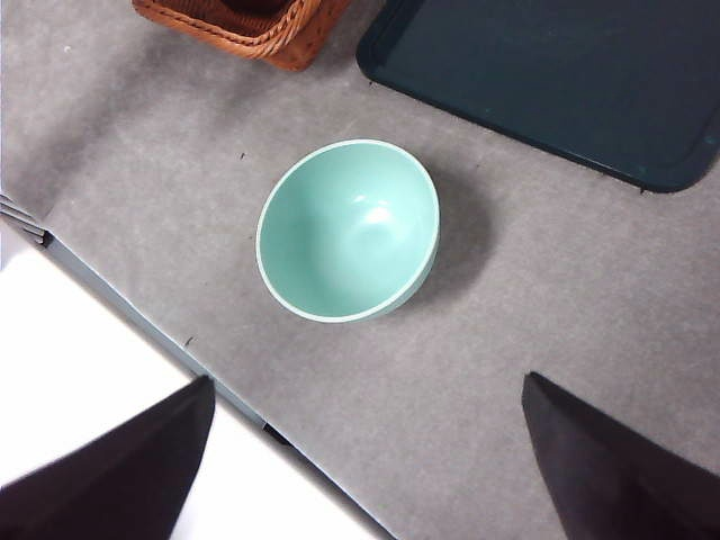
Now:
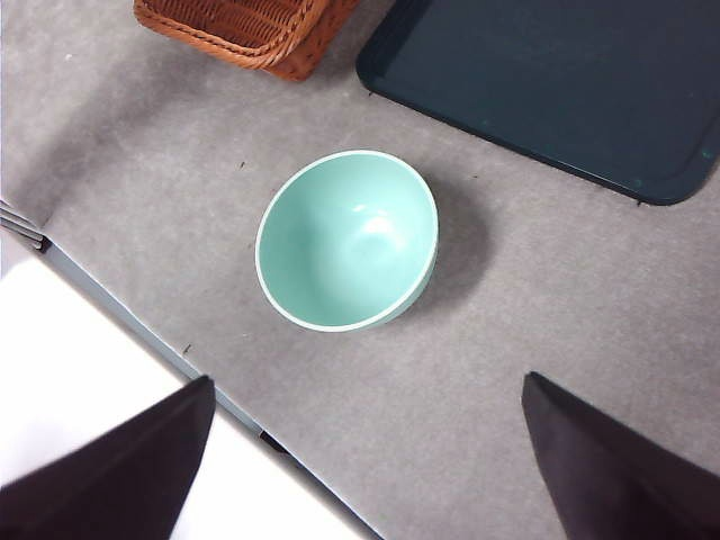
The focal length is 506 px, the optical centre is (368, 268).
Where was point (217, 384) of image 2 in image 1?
[219, 377]
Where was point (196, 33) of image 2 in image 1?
[194, 22]
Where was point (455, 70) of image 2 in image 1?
[456, 58]
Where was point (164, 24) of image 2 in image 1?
[163, 13]
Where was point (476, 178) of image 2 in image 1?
[478, 167]
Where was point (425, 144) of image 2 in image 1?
[426, 133]
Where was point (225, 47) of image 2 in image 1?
[224, 37]
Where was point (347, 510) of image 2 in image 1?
[349, 500]
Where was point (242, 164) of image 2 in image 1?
[242, 155]
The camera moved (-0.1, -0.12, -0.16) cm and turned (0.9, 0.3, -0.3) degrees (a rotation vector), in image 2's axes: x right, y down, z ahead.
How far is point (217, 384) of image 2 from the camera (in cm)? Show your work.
Match in image 1: (219, 377)
Lens distortion: small
Corrected for the turn = (219, 377) rotated by (-0.9, -0.3, 0.3) degrees = (215, 385)
Shift in x = 215 − 217 = -2 px, too small to triangulate
Estimated depth ≈ 36.9 cm
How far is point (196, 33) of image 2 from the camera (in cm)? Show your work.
Match in image 1: (194, 22)
Lens distortion: small
Corrected for the turn = (194, 22) rotated by (-0.9, -0.3, 0.3) degrees = (194, 30)
Shift in y = 30 − 33 = -3 px, too small to triangulate
Estimated depth ≈ 40.7 cm
